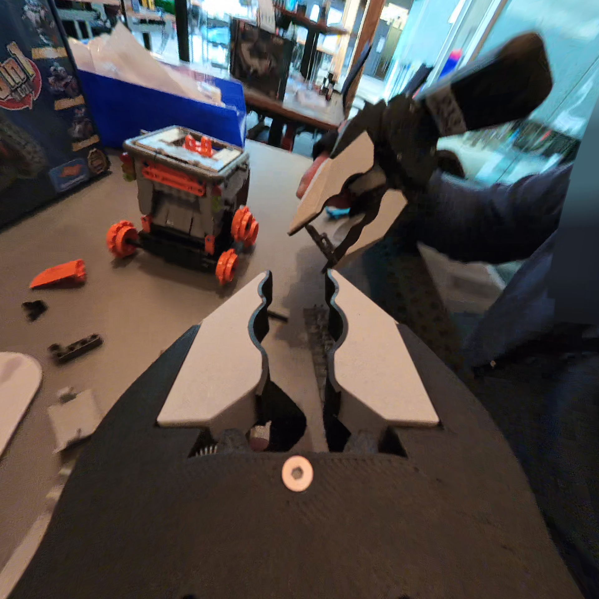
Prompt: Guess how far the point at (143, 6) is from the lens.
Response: Roughly 247.4 centimeters

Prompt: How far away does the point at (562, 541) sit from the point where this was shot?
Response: Roughly 20.9 centimeters

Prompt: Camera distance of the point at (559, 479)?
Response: Roughly 21.6 centimeters

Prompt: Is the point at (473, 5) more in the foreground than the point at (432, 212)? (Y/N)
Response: N

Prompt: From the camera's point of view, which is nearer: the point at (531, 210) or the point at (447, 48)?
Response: The point at (531, 210)

